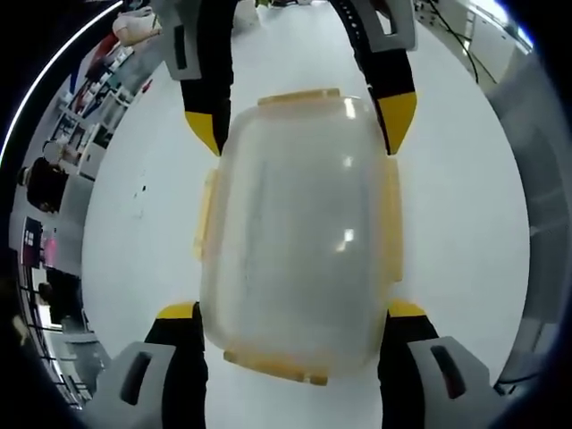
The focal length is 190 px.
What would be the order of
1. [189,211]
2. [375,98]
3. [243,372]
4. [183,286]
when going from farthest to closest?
[189,211] > [183,286] > [243,372] > [375,98]

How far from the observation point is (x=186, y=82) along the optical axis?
0.239 ft

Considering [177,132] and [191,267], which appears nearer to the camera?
[191,267]

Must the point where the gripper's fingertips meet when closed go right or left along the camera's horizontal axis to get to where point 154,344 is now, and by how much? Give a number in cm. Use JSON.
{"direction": "left", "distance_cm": 5.1}

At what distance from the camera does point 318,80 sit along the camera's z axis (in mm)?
209

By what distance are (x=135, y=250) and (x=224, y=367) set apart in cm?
23.6

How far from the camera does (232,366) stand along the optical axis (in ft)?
0.502

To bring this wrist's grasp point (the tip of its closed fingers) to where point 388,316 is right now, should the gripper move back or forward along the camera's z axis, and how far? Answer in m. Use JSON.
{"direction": "back", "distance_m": 0.047}

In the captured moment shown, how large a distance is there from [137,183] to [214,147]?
0.968ft

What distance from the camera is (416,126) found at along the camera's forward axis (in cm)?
15.8

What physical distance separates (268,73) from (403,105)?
0.261m

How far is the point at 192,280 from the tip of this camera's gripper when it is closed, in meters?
0.132

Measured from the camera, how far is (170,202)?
0.752ft

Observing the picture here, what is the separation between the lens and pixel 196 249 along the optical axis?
0.647 ft

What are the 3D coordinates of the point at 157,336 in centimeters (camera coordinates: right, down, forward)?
(-5.7, 5.2, 5.3)

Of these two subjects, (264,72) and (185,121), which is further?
(185,121)

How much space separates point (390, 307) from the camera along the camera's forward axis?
0.274 feet

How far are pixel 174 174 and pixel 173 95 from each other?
0.284m

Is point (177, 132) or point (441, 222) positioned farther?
point (177, 132)

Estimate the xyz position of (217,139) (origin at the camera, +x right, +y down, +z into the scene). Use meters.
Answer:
(-0.049, -0.051, 0.114)

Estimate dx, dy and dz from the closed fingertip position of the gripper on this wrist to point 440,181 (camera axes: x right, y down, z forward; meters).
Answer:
(0.148, -0.083, 0.016)

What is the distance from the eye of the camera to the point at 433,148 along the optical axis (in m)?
0.148

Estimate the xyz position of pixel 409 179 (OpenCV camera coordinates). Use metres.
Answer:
(0.112, -0.034, 0.151)

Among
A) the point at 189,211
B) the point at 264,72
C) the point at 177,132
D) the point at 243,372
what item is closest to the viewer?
the point at 243,372

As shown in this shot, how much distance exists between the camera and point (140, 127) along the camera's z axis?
358mm

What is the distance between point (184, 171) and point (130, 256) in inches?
7.43

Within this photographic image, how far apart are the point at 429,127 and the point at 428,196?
0.086 m
